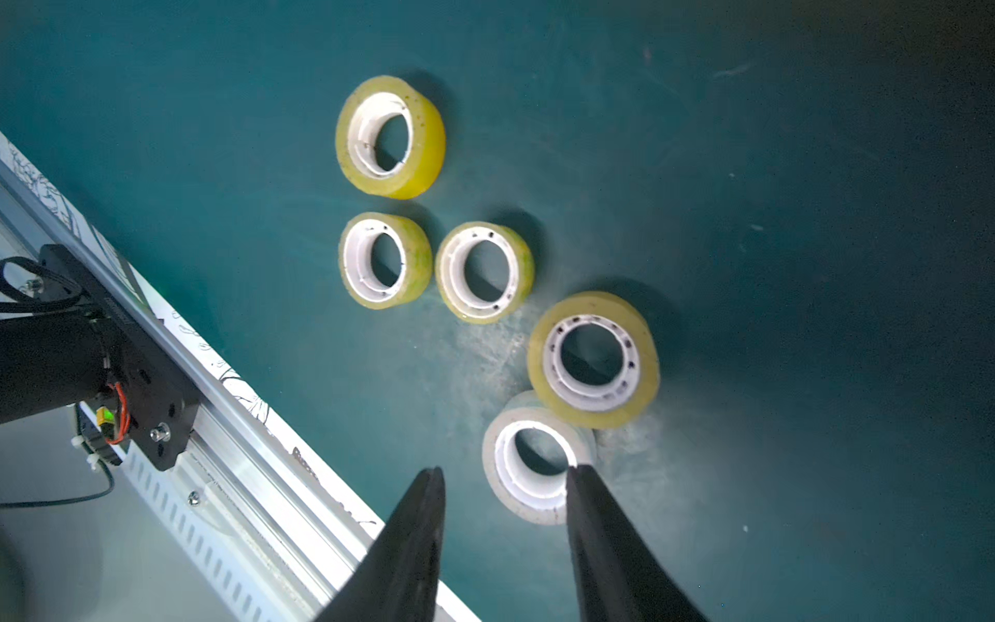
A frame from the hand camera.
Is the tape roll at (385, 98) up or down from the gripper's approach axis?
It's up in the gripper's frame.

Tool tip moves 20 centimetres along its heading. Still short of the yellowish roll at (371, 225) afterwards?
no

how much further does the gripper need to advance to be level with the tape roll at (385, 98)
Around 11.7 centimetres to go.

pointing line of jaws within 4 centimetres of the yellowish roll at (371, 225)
no

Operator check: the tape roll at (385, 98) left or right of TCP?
For the tape roll at (385, 98), it's left.

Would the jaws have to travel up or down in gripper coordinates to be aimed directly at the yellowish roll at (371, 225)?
You'd move up.

